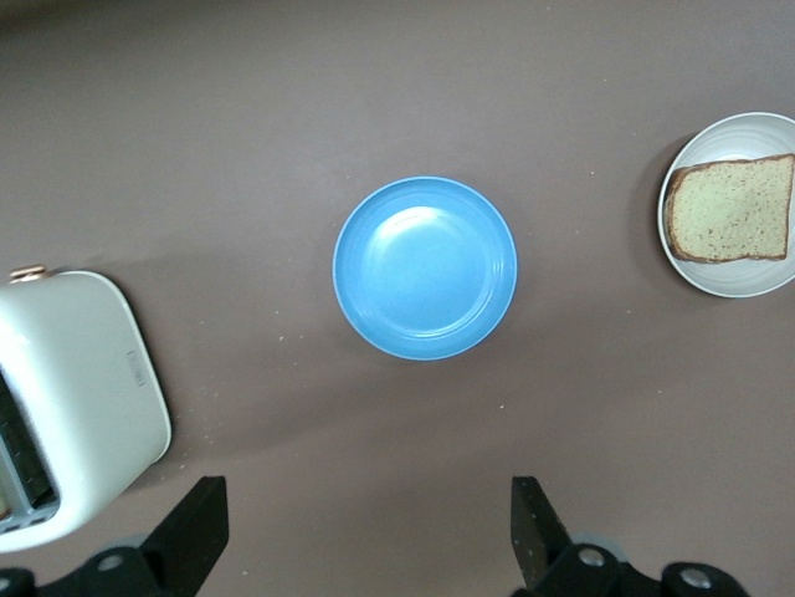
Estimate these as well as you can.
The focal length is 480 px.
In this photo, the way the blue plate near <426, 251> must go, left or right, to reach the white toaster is left.
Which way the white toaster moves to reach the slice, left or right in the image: right.
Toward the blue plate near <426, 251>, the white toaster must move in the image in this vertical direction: up.
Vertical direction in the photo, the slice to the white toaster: down.
